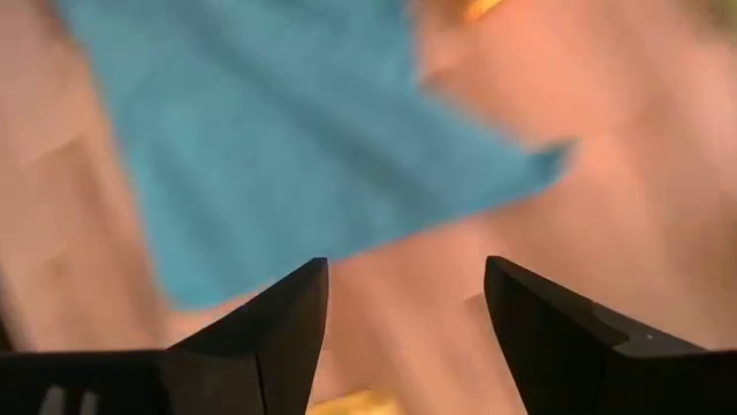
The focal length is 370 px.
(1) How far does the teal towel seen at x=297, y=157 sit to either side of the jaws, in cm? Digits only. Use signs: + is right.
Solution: -6.3
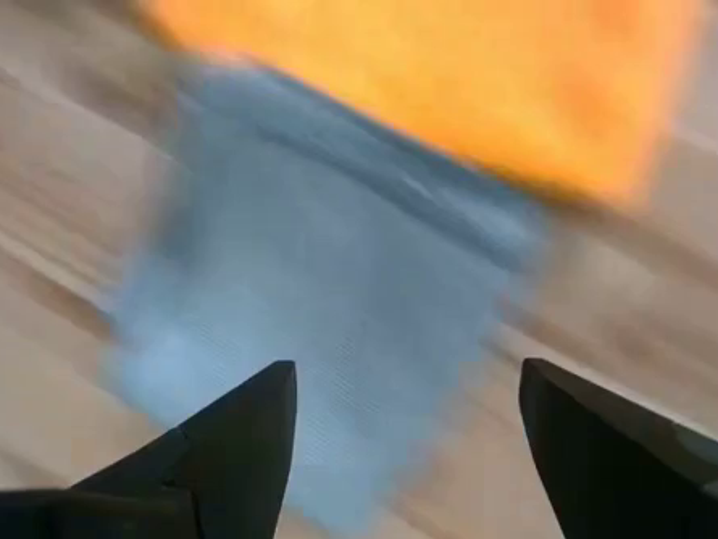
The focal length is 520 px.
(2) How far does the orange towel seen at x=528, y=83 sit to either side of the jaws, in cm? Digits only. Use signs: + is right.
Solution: 4.7
